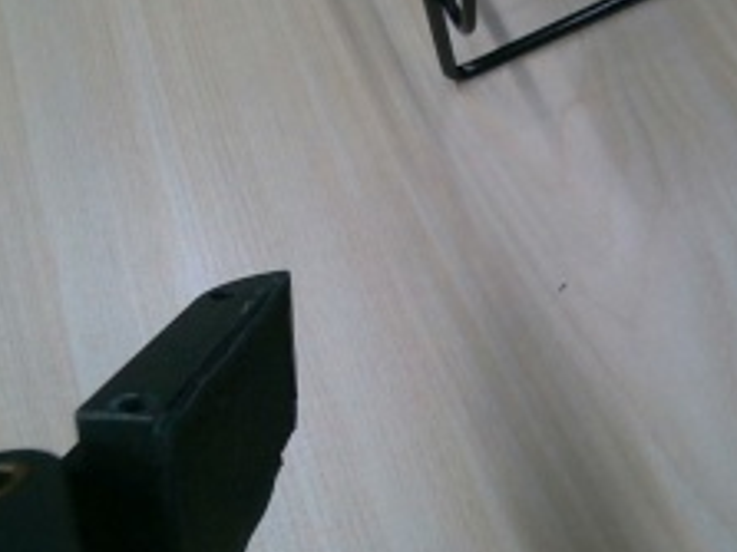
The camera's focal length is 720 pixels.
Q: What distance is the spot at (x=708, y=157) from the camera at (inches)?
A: 6.6 inches
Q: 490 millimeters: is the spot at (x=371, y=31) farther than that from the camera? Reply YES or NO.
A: NO
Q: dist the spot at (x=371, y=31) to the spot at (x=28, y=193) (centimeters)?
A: 10.4 centimeters
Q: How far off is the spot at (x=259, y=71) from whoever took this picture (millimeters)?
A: 207 millimeters
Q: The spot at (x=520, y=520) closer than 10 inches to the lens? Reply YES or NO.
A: YES
